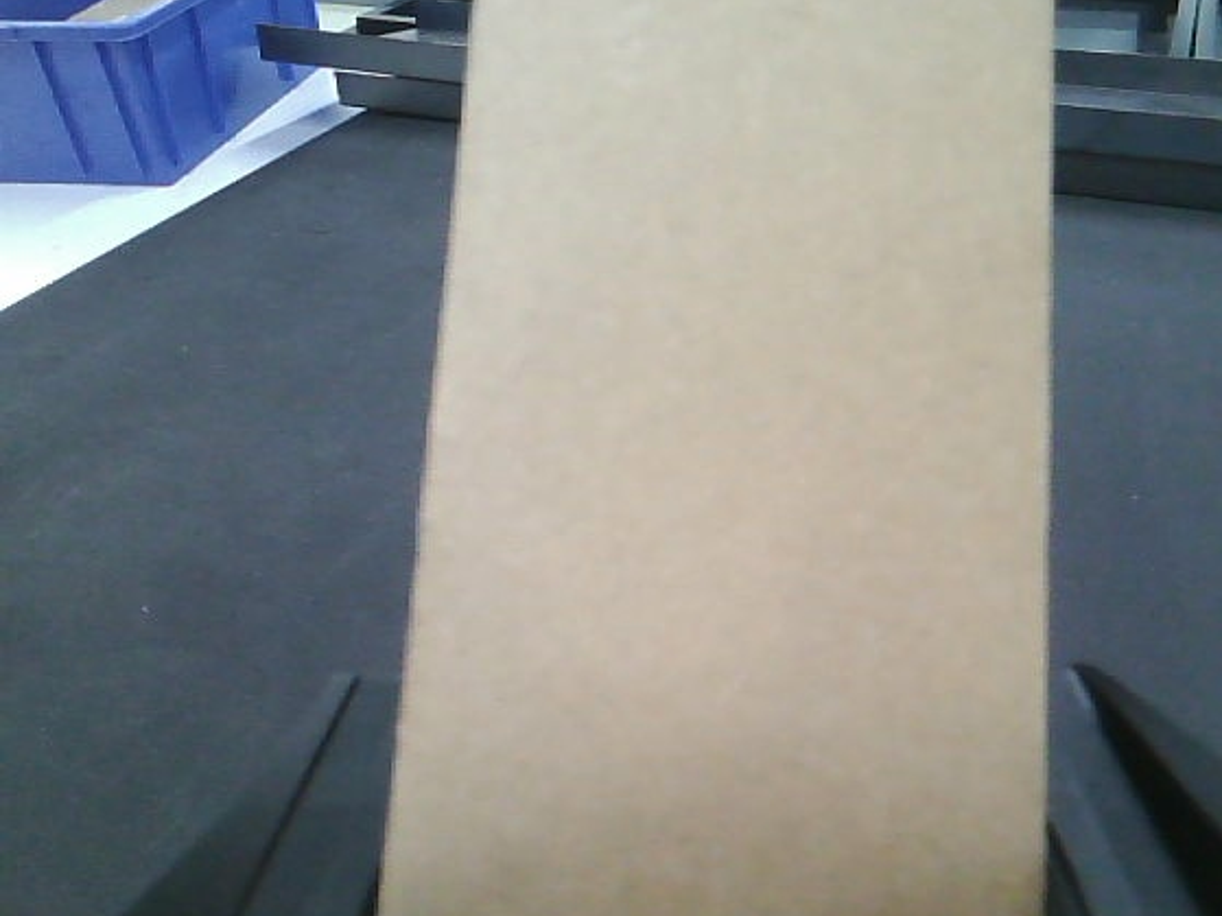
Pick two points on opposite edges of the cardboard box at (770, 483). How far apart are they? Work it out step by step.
Physical size ≈ 5.1 cm
Edges: (424, 479), (1047, 487)
Apparent size = √((1047 − 424)² + (487 − 479)²) = 623 px
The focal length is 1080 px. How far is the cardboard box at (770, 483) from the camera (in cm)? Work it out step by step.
Distance = focal length × physical size / apparent size = 1080 × 5.1 / 623 = 8.8 cm
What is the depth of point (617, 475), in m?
0.09
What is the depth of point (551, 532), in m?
0.09
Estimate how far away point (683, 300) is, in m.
0.09
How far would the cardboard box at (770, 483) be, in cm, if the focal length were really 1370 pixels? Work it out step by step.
Distance = focal length × physical size / apparent size = 1370 × 5.1 / 623 = 11.2 cm
